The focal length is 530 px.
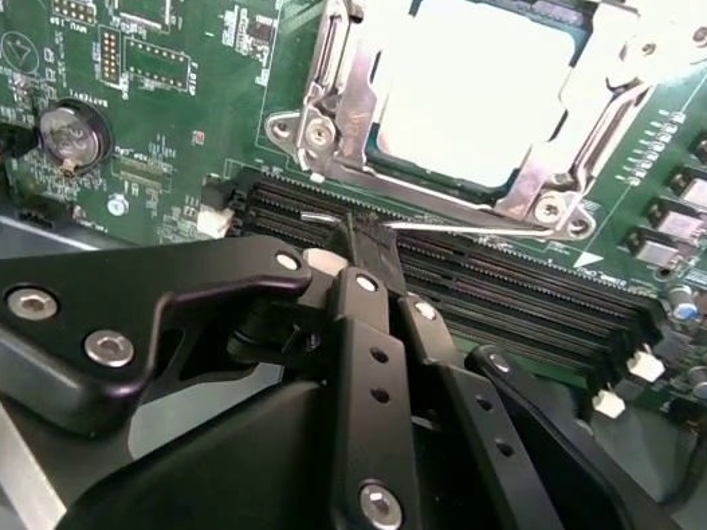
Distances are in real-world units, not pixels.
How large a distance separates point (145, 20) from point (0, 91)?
62 mm

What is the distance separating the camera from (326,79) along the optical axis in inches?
5.61

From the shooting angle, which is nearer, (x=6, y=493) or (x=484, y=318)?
(x=6, y=493)

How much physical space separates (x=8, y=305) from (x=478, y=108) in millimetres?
116

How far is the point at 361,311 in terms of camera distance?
110 millimetres

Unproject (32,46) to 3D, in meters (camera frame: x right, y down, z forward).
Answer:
(-0.098, -0.067, 0.156)

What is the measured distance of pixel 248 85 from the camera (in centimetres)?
15.3

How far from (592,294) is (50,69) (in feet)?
0.605

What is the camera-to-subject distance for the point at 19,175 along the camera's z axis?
0.186m

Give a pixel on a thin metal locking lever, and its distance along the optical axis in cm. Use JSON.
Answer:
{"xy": [486, 227], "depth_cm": 16.6}

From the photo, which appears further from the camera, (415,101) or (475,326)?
(475,326)

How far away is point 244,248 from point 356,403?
0.046m

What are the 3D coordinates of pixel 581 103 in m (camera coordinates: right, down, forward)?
(0.057, -0.041, 0.137)

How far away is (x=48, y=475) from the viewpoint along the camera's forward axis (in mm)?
62

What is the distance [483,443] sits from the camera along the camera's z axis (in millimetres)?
85

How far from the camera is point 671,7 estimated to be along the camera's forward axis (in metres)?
0.126

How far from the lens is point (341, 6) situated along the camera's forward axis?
5.21 inches

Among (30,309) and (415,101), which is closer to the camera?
(30,309)

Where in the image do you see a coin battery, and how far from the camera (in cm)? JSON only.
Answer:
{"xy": [71, 134], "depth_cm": 16.5}

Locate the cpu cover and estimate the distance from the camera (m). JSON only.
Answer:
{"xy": [332, 71], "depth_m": 0.142}
